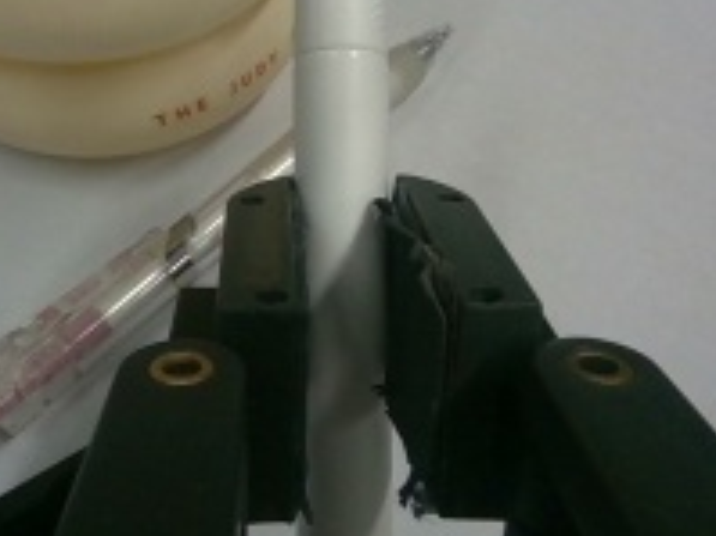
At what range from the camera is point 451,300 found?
79mm

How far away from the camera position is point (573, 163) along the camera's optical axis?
19.4 centimetres

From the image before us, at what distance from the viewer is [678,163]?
0.652ft

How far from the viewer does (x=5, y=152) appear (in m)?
0.172

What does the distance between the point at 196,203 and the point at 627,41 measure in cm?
12.4

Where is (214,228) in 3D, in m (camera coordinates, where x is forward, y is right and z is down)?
(0.167, -0.031, -0.009)

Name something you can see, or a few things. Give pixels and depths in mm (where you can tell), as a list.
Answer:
- white pen (336, 131): 92 mm
- clear pen (102, 311)

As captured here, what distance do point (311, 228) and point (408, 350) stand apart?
0.019 m

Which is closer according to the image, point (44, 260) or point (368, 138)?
point (368, 138)

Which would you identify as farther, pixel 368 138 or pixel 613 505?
pixel 368 138

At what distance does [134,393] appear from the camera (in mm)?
67

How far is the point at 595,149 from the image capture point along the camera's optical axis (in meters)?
0.197

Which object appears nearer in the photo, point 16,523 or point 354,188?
point 16,523

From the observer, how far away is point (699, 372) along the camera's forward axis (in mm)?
176

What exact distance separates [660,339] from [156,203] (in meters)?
0.114

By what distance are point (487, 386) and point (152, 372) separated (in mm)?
32

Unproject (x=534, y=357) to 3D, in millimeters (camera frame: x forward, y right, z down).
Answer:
(76, 16, 8)

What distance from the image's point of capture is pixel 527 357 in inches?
3.06
